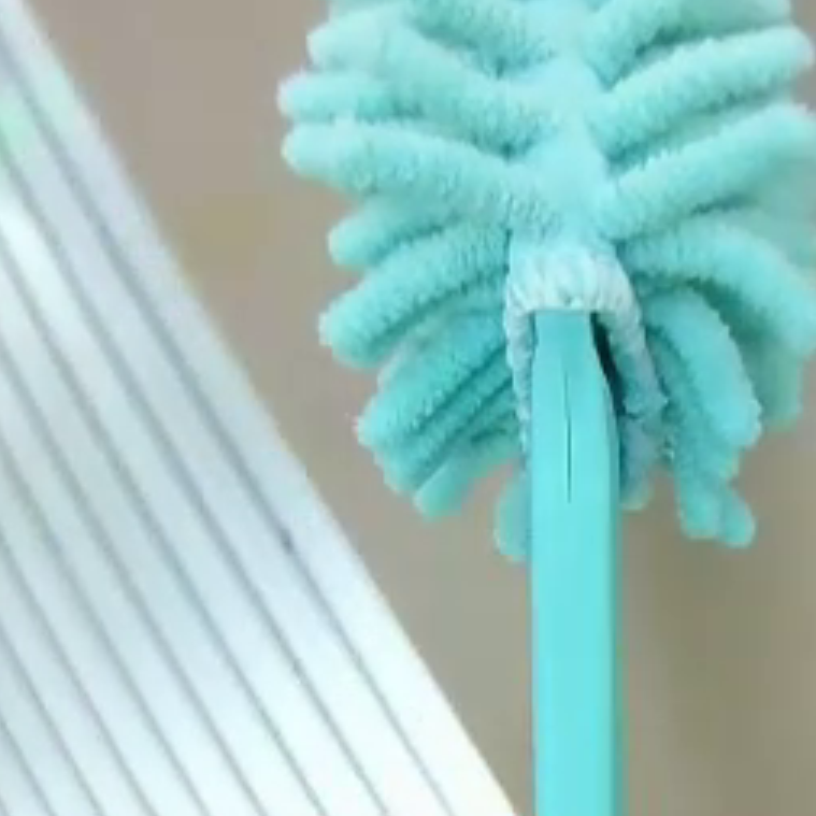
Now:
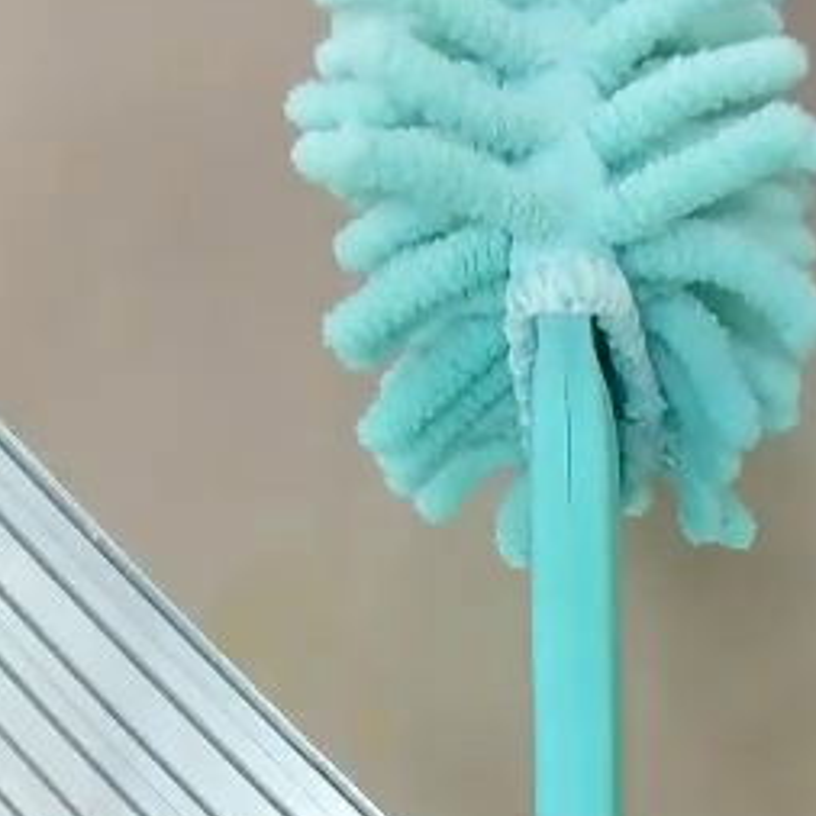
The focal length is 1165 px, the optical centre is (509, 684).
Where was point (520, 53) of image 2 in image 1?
moved
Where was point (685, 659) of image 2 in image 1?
hidden
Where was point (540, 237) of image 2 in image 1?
moved
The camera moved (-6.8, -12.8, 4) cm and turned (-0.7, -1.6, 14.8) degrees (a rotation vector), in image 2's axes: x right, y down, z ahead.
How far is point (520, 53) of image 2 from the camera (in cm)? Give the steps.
In image 1: it moved, so can't triangulate
Depth by eye ≈ 11.7 cm
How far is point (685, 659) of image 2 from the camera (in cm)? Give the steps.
In image 1: hidden, so can't triangulate
Depth by eye ≈ 34.9 cm
